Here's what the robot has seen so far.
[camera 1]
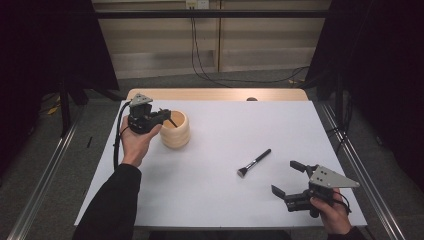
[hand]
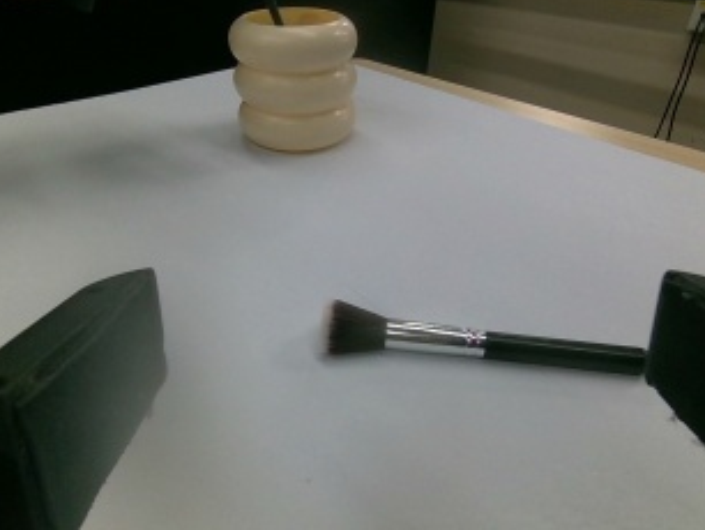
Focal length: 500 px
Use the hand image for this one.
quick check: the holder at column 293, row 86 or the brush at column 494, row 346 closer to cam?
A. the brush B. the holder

A.

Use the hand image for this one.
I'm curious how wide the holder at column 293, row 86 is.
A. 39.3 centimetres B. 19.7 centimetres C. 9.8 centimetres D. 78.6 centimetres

C.

